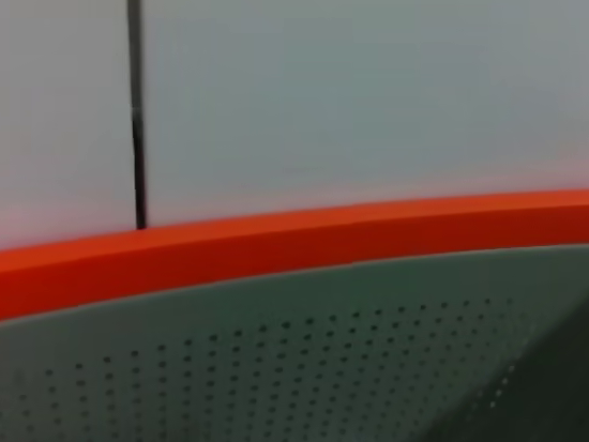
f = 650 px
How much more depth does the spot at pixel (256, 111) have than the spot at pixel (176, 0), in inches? approximately 1.2 inches
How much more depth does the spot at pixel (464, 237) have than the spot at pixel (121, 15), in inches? approximately 3.1 inches
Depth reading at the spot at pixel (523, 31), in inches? approximately 8.5 inches
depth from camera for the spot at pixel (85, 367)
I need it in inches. approximately 9.3 inches
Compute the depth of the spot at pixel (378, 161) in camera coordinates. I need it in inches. approximately 9.1 inches
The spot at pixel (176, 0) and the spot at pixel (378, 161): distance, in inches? approximately 3.6 inches
